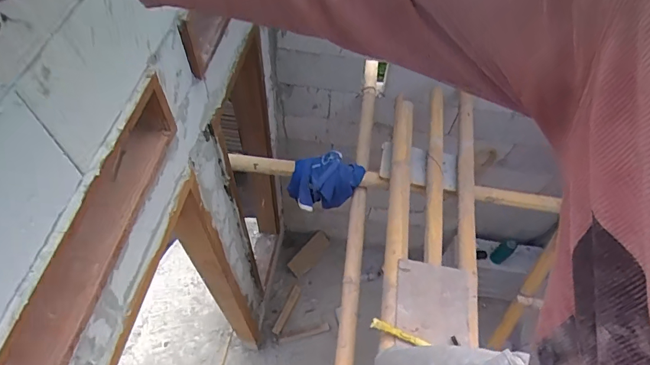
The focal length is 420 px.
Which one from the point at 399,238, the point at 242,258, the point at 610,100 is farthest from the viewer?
the point at 242,258

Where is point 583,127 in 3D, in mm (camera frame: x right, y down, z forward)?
(166, -35, 272)

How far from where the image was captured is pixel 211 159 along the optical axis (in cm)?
121.8

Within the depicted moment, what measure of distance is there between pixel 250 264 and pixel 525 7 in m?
1.84

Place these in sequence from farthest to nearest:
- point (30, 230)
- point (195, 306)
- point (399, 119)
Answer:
point (195, 306) > point (399, 119) > point (30, 230)

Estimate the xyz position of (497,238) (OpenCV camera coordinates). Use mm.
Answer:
(1021, 335, 2514)

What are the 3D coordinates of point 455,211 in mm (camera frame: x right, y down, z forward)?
(476, 107, 1548)

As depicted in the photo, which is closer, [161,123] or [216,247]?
[161,123]

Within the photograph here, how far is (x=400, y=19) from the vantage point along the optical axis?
380 millimetres

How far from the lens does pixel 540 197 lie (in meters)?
1.56

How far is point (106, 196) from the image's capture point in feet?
2.59

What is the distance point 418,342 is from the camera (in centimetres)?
118.0

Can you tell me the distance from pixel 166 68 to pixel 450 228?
107.9 centimetres

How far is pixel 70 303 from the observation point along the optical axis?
71.0 cm

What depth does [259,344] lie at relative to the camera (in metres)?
2.59

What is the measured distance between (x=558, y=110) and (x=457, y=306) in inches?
42.32

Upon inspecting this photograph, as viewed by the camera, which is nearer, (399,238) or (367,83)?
(399,238)

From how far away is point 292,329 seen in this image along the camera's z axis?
2.70 meters

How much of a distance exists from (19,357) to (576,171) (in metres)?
0.78

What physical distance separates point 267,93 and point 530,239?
5.988ft

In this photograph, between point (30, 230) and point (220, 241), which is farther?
point (220, 241)

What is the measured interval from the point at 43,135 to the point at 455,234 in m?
1.26

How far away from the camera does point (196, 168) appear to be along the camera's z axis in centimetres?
112.3
